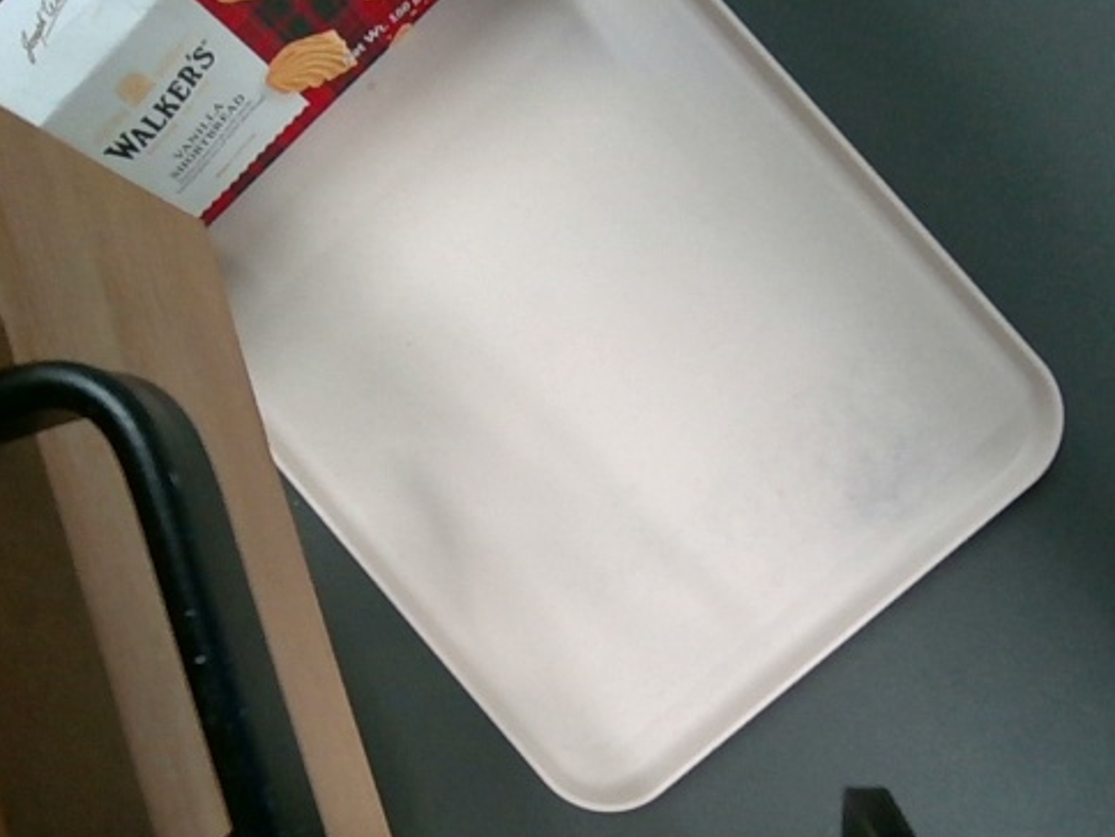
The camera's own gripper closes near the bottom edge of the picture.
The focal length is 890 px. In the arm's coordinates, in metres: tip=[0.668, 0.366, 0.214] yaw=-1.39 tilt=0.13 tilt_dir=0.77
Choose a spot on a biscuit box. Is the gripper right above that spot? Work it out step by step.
Biscuit box: pixel (180, 61)
Going straight down, the gripper lands at: (648, 611)
Gap right in the image ≈ -0.157 m
Gap up in the image ≈ 0.209 m
Image right, in the arm's axes = (cos(yaw), sin(yaw)) = (cos(-1.39), sin(-1.39)) = (0.180, -0.984)
Image up, in the arm's axes = (-sin(yaw), cos(yaw)) = (0.984, 0.180)
Move = gap right × image right + gap up × image up = -0.157 × (0.180, -0.984) + 0.209 × (0.984, 0.180) = (0.177, 0.192) m
New position = tip + move = (0.668, 0.366) + (0.177, 0.192) = (0.845, 0.558) m
Length of the move = √(0.177² + 0.192²) = 0.261 m
Lined up (within 0.02 m)? 0.261 ≥ 0.02, so no
